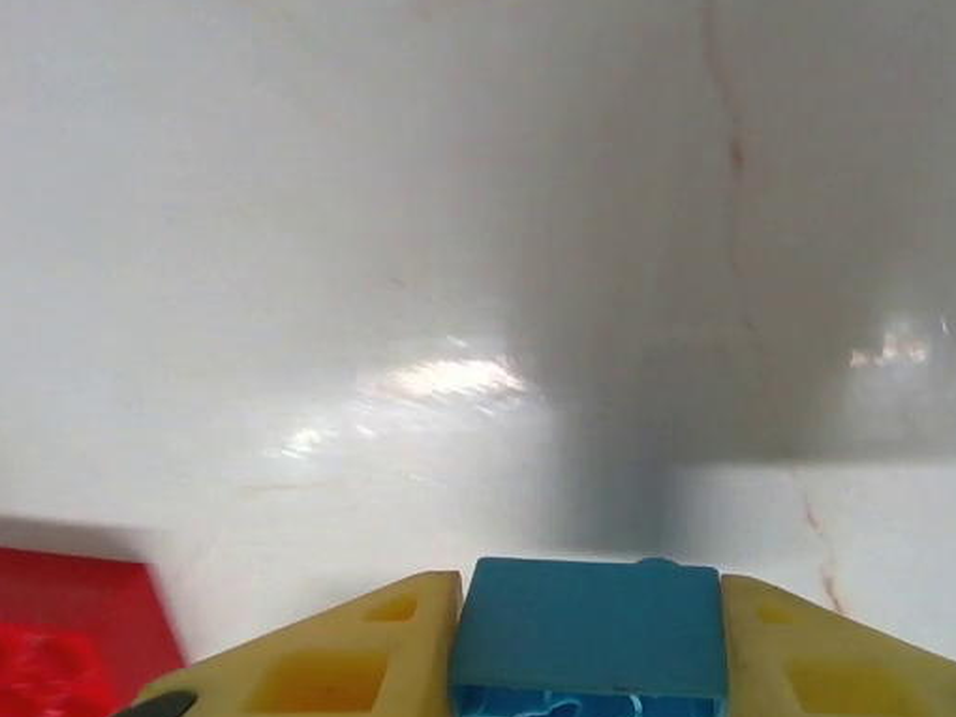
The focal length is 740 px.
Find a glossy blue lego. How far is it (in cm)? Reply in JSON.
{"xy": [586, 701], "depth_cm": 8.4}
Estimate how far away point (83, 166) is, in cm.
11.0
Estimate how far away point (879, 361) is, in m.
0.101
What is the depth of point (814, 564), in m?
0.119
